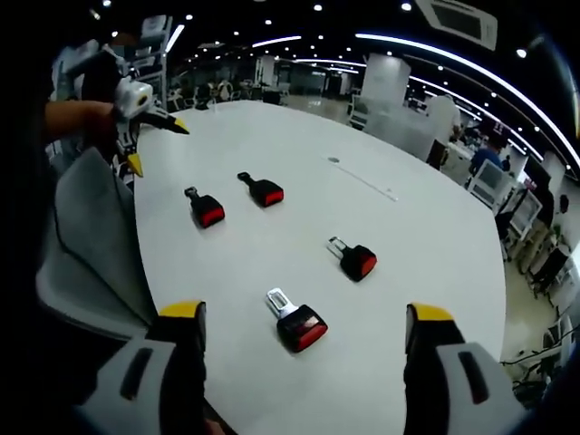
camera to the point at (259, 313) longer than camera to the point at (215, 265)?
[A] No
[B] Yes
Answer:
A
distance camera the point at (263, 75)
[A] 298 cm
[B] 472 cm
Answer:
B
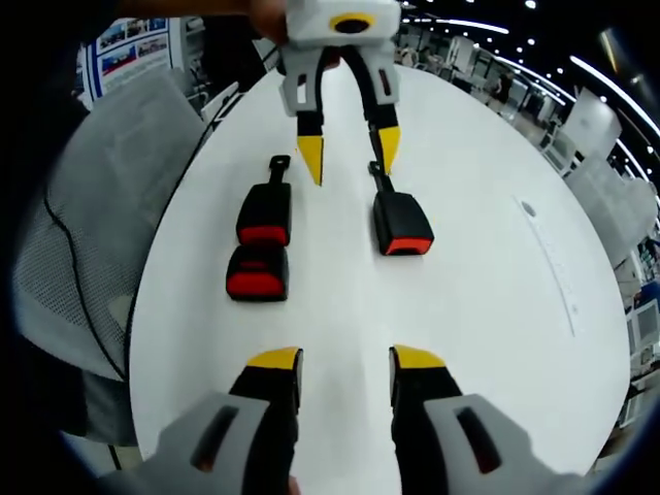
camera to the point at (326, 132) longer than camera to the point at (216, 275)?
[A] No
[B] Yes
Answer:
B
distance camera the point at (209, 111)
[A] 81 cm
[B] 53 cm
Answer:
B
